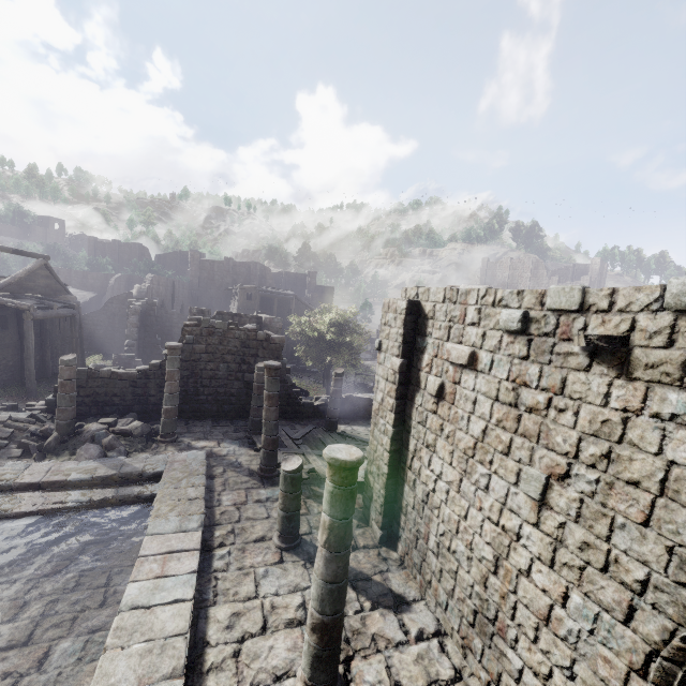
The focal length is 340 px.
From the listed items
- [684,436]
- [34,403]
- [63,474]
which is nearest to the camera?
[684,436]

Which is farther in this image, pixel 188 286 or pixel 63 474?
pixel 188 286

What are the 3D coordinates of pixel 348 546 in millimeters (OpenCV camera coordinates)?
(90, 3095, 5227)

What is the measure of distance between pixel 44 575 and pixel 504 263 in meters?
78.8

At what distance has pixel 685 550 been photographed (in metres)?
3.64

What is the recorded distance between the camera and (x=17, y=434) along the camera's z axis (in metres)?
12.3

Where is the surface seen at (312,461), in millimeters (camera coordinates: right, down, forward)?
(-1161, 4503, 13039)

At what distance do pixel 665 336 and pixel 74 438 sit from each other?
16.5 metres

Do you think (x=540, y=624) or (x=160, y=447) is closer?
(x=540, y=624)

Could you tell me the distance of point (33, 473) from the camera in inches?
401

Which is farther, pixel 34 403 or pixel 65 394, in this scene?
pixel 34 403

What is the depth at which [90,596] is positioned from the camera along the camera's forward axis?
274 inches

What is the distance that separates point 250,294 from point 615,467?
158 feet

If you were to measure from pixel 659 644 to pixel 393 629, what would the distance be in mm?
4567

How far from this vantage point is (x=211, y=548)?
827 centimetres

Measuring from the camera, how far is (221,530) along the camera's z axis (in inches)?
352

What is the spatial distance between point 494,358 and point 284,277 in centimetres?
6285

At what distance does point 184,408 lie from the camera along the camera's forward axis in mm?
16469

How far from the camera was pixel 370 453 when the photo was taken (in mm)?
9945

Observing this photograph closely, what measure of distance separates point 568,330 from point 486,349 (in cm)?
159

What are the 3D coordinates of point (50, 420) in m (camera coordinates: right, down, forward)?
(-12.02, 3.20, 14.12)

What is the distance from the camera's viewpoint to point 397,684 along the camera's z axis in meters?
5.79

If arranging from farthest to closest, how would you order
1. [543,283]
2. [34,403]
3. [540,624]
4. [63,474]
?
1. [543,283]
2. [34,403]
3. [63,474]
4. [540,624]
